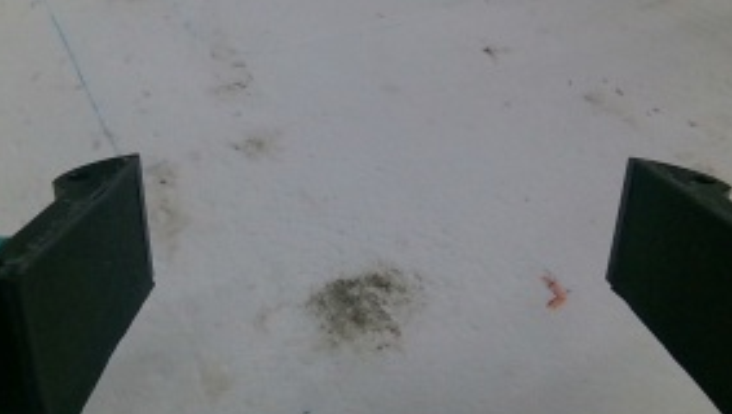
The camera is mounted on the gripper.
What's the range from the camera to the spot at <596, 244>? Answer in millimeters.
roughly 175 millimeters
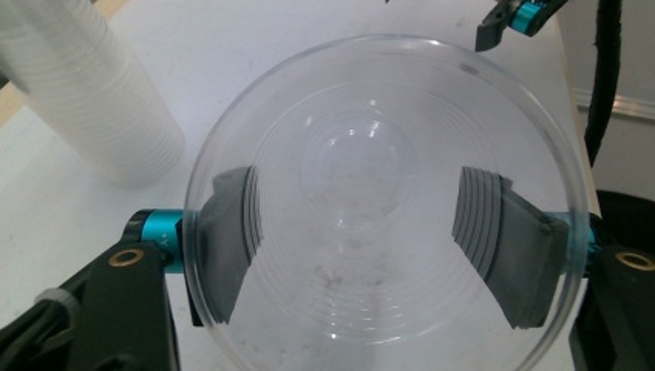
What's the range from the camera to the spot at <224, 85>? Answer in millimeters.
roughly 327 millimeters
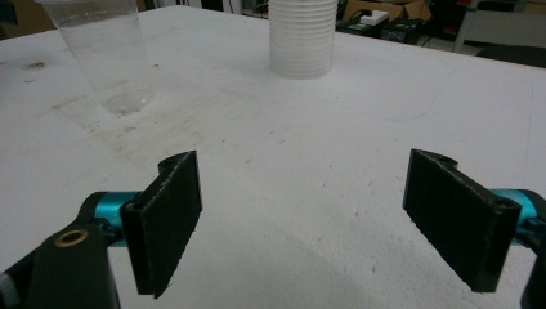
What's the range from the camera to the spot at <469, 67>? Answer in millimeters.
roughly 309 millimeters
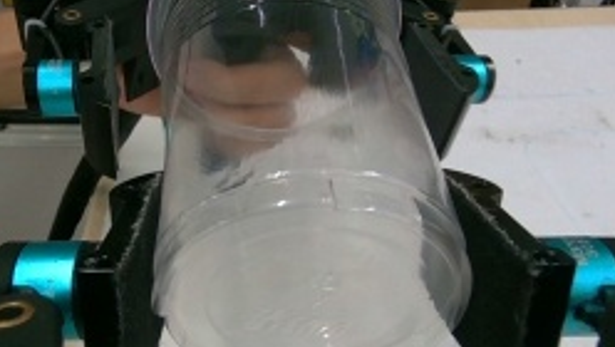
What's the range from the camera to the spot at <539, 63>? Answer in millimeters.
roughly 530 millimeters
